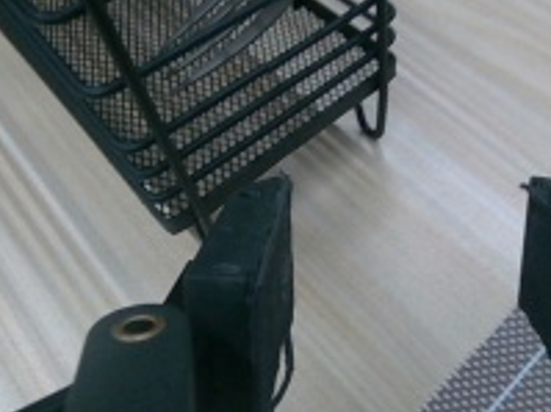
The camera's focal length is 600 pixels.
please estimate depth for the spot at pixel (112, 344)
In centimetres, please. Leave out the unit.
6.6
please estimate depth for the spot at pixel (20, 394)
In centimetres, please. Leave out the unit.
16.9
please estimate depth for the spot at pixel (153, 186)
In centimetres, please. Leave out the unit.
14.5
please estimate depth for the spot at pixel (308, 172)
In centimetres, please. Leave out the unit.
19.1
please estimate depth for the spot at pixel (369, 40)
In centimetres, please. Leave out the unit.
16.0
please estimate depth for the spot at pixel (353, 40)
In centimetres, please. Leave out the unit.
16.2
